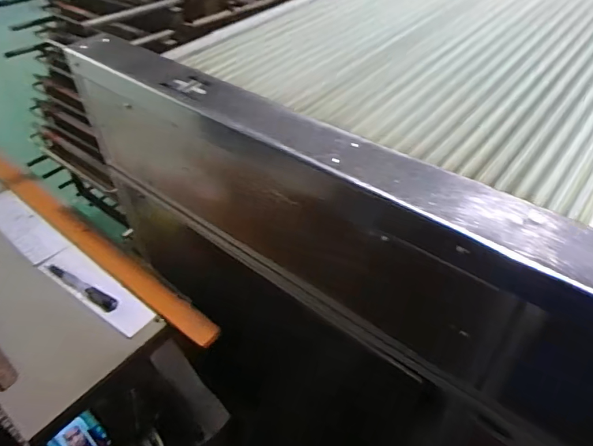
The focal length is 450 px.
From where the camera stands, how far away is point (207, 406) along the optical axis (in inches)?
27.34

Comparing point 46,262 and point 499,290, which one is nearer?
point 499,290

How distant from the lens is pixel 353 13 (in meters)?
0.67

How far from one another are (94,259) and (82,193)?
1.824 ft

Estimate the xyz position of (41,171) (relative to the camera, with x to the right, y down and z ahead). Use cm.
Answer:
(-54.4, -11.0, 96.6)

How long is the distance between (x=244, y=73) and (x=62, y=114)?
604mm

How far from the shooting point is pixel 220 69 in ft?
1.73

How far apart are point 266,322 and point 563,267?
616 mm

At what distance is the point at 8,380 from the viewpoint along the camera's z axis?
36.9 cm

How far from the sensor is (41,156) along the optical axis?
944 millimetres

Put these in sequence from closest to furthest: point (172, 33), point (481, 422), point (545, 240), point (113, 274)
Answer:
1. point (545, 240)
2. point (481, 422)
3. point (113, 274)
4. point (172, 33)

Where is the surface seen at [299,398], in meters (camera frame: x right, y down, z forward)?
(0.005, 0.349, 0.898)

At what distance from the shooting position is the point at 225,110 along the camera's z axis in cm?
45.0

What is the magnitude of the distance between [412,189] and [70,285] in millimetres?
474

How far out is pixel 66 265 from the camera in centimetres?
62.1

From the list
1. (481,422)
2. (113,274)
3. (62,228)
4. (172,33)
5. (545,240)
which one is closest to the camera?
(545,240)

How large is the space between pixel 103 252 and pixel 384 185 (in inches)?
17.36

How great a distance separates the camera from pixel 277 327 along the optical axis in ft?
2.83

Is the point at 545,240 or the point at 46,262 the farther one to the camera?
the point at 46,262

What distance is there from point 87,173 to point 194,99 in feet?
2.36

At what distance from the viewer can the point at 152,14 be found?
2.448 ft

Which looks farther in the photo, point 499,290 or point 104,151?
point 104,151

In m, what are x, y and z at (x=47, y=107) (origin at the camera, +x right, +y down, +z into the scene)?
(-0.519, -0.239, 0.941)
